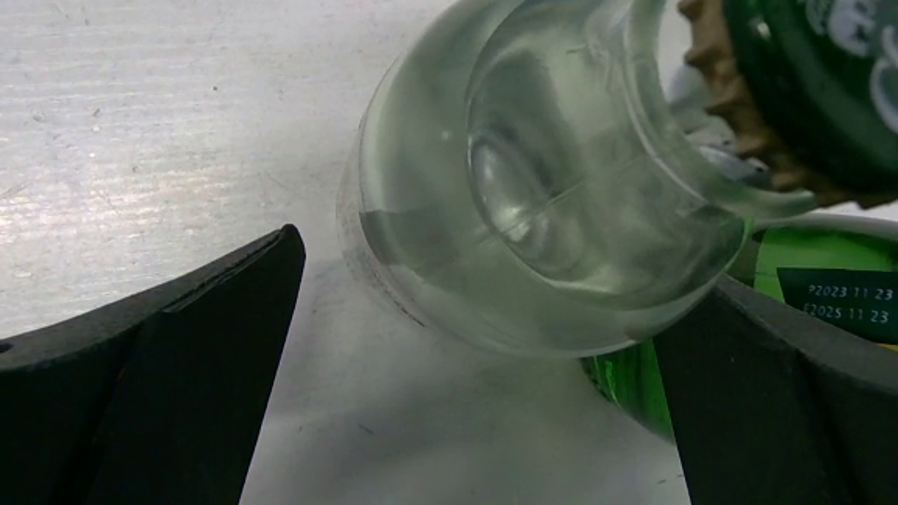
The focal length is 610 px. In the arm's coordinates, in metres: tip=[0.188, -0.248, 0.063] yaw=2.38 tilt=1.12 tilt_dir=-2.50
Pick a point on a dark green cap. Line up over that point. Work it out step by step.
Dark green cap: pixel (858, 0)
Going straight down, the gripper lands at: (470, 248)
Gap right in the picture: about -0.006 m (as if seen from straight overhead; perspective puts the point's pixel right of the landing spot)
Gap up in the picture: about 0.008 m
Picture right, in the arm's axes = (cos(yaw), sin(yaw)) = (cos(2.38), sin(2.38)) = (-0.724, 0.690)
Picture up, in the arm's axes = (-sin(yaw), cos(yaw)) = (-0.690, -0.724)
Move = gap right * picture right + gap up * picture up = -0.006 * (-0.724, 0.690) + 0.008 * (-0.690, -0.724) = (-0.001, -0.010) m
New position = tip + move = (0.188, -0.248) + (-0.001, -0.010) = (0.187, -0.258) m
Distance to move = sqrt((-0.001)^2 + (-0.010)^2) = 0.010 m
Lined up already (within 0.02 m)? 0.010 < 0.02, so yes
